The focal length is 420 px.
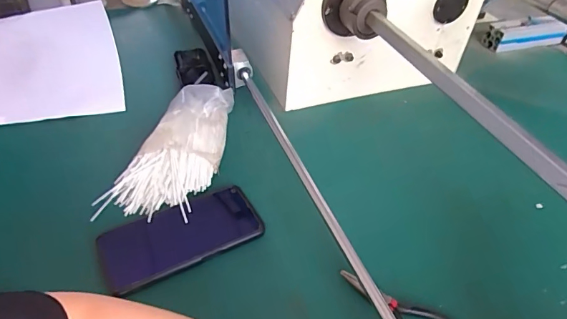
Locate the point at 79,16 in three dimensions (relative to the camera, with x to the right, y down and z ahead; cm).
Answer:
(-39.5, -27.6, 80.4)

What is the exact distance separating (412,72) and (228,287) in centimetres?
44.3

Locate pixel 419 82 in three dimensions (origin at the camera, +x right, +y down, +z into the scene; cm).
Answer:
(22.2, -12.6, 70.1)

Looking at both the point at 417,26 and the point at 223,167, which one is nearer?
the point at 223,167

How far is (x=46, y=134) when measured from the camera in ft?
1.900

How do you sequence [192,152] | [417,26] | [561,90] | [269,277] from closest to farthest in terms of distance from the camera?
[269,277]
[192,152]
[417,26]
[561,90]

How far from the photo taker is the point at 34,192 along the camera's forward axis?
1.932ft

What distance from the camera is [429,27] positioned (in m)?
0.637

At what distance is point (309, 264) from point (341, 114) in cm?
28.4

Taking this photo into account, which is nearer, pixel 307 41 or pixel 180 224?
pixel 180 224

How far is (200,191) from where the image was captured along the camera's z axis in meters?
0.488

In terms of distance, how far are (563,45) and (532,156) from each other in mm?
712

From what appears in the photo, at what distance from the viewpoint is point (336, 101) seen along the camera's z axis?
0.652 meters

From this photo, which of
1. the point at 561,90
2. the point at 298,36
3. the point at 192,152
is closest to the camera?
the point at 192,152

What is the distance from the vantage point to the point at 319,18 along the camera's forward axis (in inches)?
21.55

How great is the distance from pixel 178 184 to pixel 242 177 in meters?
0.086

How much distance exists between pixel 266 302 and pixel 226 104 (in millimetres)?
276

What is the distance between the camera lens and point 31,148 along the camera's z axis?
578 millimetres

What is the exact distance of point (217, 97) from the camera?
0.576 metres

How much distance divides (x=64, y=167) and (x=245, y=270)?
1.057 ft

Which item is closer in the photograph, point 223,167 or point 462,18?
point 223,167

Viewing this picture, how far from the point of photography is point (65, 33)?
77.9 centimetres

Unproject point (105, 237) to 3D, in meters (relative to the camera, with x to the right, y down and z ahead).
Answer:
(-0.189, 0.082, 0.446)
